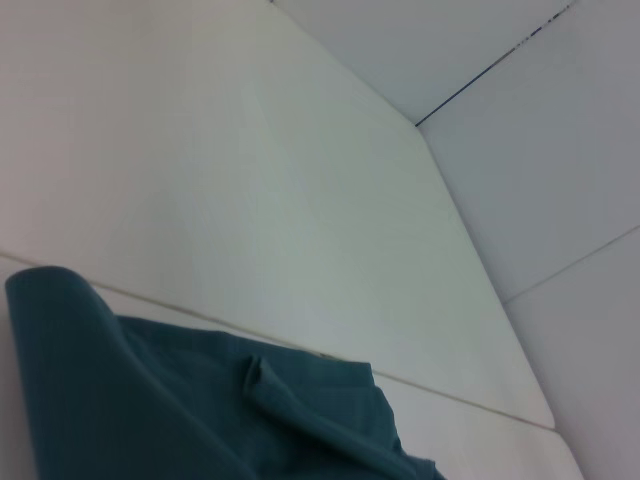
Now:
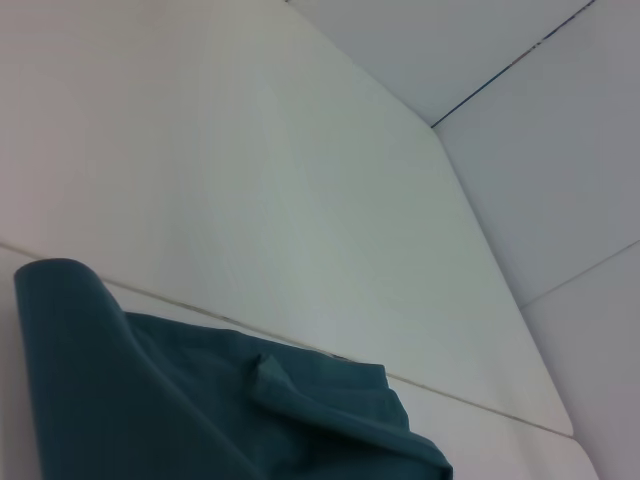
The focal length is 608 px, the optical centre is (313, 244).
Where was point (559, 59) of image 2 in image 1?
[542, 58]
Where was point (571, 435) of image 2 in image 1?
[553, 428]
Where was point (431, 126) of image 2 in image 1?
[415, 124]
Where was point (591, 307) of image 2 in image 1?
[572, 303]
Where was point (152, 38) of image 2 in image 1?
[139, 39]
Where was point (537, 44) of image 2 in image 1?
[520, 43]
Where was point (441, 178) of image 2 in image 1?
[426, 176]
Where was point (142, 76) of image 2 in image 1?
[130, 78]
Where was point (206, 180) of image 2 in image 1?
[194, 182]
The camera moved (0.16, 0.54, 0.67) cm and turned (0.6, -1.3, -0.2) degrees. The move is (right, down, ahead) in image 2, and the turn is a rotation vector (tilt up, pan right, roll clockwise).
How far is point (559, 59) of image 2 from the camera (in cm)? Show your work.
Match in image 1: (542, 58)
Lens distortion: small
Corrected for the turn = (542, 58) rotated by (-0.6, 1.3, 0.2) degrees = (558, 64)
Shift in y = 64 − 59 = 5 px, too small to triangulate
Depth by eye ≈ 94.3 cm
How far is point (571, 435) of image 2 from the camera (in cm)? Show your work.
Match in image 1: (553, 428)
Lens distortion: small
Corrected for the turn = (553, 428) rotated by (-0.6, 1.3, 0.2) degrees = (569, 438)
Shift in y = 438 − 435 = 3 px, too small to triangulate
Depth by eye ≈ 74.3 cm
